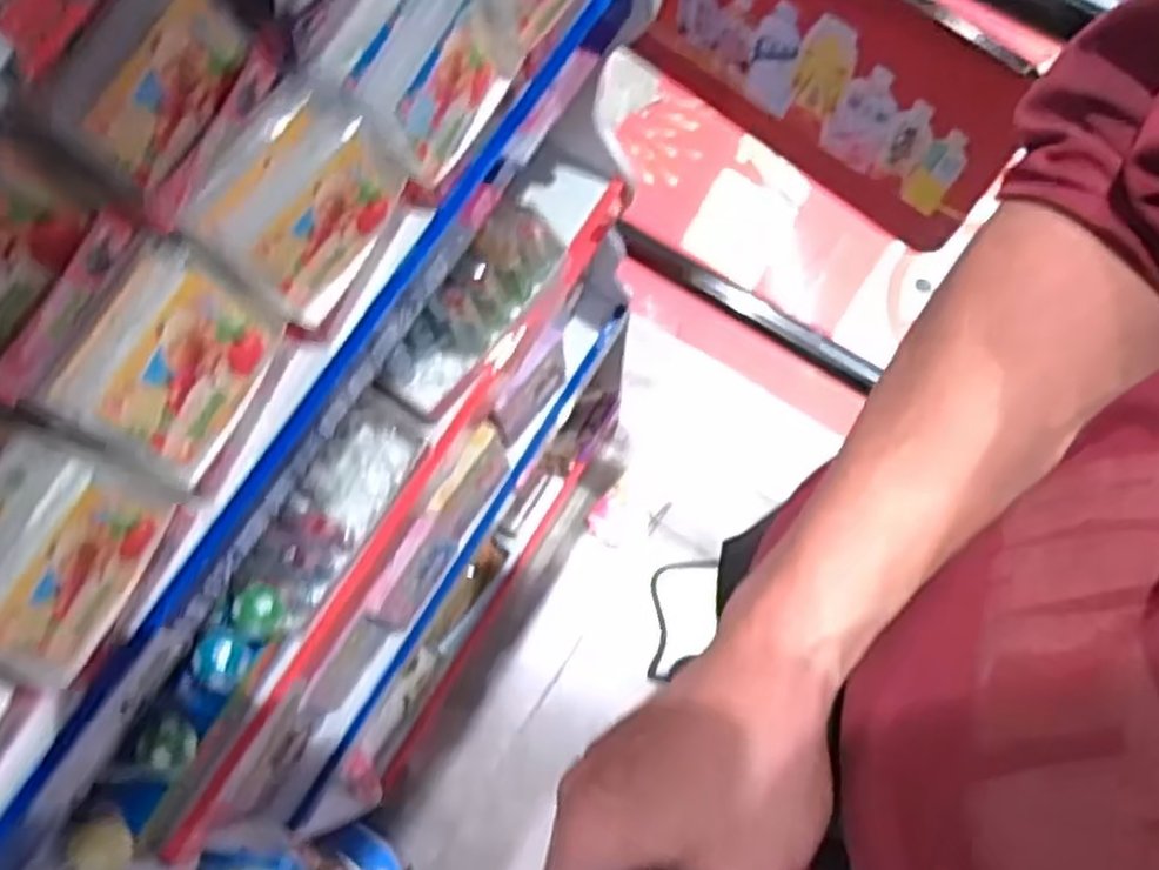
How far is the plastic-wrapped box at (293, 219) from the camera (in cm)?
44.8
